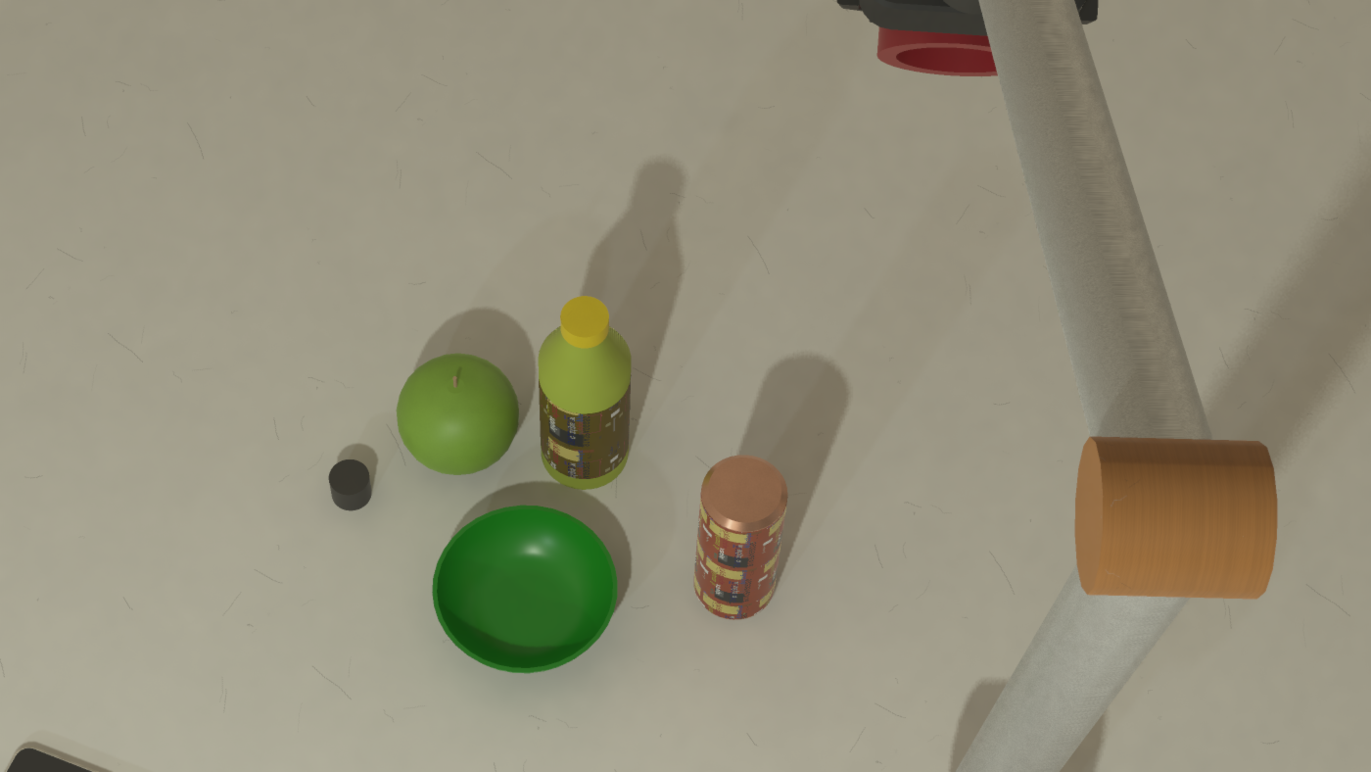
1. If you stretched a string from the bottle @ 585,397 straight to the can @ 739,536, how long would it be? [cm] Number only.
14
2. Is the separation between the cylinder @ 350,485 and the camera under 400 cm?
Yes.
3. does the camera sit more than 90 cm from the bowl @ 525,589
Yes.
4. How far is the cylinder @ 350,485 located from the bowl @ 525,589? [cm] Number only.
13
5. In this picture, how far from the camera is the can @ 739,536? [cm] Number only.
159
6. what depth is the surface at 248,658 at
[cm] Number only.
167
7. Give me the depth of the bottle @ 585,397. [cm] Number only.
163
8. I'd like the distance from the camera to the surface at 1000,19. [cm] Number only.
124
